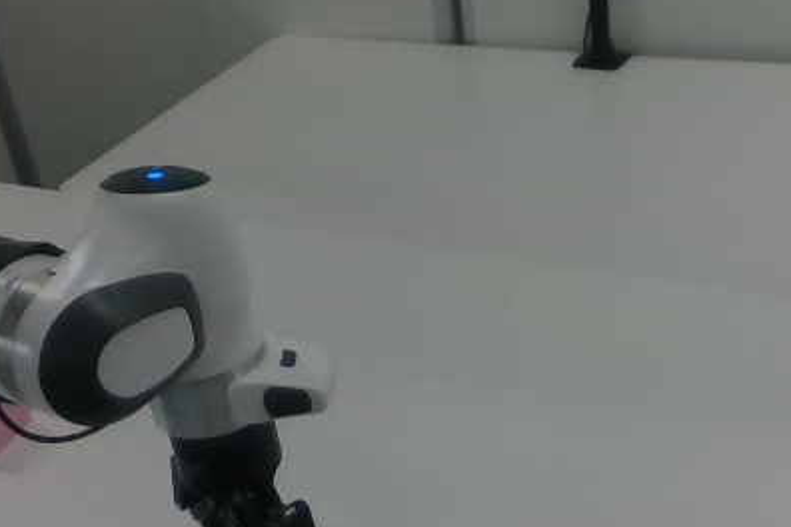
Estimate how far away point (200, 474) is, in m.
0.843
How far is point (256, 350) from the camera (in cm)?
82.0
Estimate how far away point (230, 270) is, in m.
0.783
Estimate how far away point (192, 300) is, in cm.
75.7
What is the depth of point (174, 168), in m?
0.777
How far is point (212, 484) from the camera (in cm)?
84.5
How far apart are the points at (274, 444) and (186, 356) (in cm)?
13.8
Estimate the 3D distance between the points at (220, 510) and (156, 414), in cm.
11.6
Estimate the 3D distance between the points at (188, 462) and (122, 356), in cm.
15.1
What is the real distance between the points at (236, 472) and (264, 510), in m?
0.040
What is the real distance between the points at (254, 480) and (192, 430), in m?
0.065
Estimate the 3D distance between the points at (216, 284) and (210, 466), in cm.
14.0
